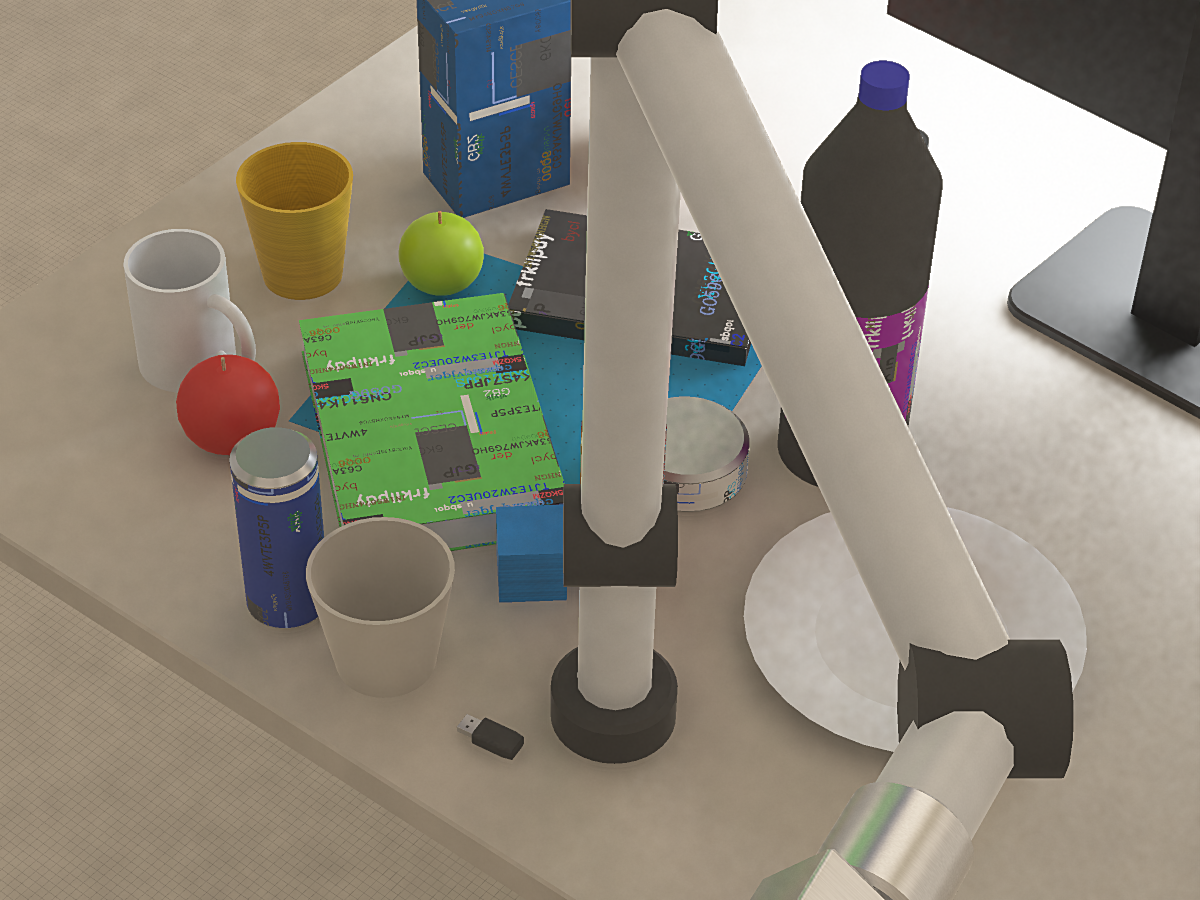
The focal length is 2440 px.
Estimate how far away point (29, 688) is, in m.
2.457
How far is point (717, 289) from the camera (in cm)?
177.9
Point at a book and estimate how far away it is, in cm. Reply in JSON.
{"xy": [430, 416], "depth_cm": 165.7}
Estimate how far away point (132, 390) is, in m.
1.715
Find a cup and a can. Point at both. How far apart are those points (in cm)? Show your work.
Cup: pixel (382, 588), depth ≈ 154.0 cm
Can: pixel (277, 523), depth ≈ 148.3 cm
Difference in the image plane ≈ 7.3 cm
Depth difference = 154.0 - 148.3 = 5.7 cm
Total distance = sqrt(difference in the image plane^2 + depth difference^2) = sqrt(7.3^2 + 5.7^2) = 9.3 cm
